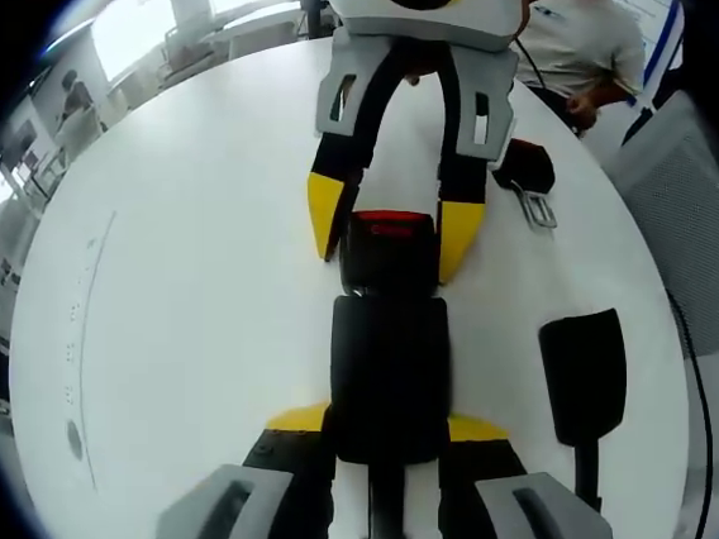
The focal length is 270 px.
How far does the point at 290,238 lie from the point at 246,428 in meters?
0.118

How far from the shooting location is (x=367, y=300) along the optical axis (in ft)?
0.370

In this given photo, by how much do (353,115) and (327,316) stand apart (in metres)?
0.105

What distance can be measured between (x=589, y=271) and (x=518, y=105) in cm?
24.2

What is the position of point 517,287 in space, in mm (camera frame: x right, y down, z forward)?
(97, 10, 145)

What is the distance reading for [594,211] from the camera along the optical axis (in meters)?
0.172

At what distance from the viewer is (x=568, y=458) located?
0.300 ft

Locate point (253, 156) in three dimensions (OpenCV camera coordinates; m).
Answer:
(-0.097, -0.103, 0.214)

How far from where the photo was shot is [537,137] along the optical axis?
220 millimetres

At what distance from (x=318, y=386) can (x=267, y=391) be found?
0.094ft

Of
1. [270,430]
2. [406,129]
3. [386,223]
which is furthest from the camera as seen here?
[406,129]

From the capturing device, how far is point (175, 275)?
0.164 meters

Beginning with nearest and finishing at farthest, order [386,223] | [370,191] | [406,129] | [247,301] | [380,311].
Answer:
[380,311]
[386,223]
[247,301]
[370,191]
[406,129]

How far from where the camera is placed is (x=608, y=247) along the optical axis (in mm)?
155

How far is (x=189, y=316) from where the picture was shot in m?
0.149

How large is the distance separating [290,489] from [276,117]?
302 mm

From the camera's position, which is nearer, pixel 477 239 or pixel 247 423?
pixel 247 423

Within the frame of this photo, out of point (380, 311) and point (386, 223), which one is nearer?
point (380, 311)

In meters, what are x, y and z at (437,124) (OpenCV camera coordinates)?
(0.071, -0.140, 0.222)

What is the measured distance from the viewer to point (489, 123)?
99 mm

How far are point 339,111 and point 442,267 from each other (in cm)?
9.6

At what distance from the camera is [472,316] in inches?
5.46
